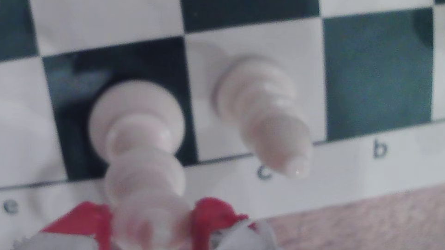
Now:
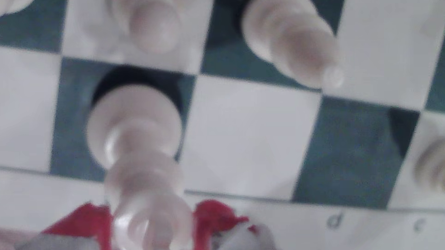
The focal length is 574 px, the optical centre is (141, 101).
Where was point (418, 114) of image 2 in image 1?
[184, 41]
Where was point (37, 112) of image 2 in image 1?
out of view
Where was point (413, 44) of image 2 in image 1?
out of view
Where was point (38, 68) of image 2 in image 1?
out of view
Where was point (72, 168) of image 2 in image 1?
out of view
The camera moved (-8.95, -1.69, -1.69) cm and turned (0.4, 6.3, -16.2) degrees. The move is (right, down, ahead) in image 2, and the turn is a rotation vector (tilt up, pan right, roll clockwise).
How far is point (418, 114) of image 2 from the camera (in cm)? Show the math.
In image 1: (184, 41)
Lens distortion: too large to triangulate
Depth by eye ≈ 16.2 cm
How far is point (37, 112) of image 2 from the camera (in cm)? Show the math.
In image 1: out of view, so can't triangulate
Depth by eye ≈ 15.9 cm
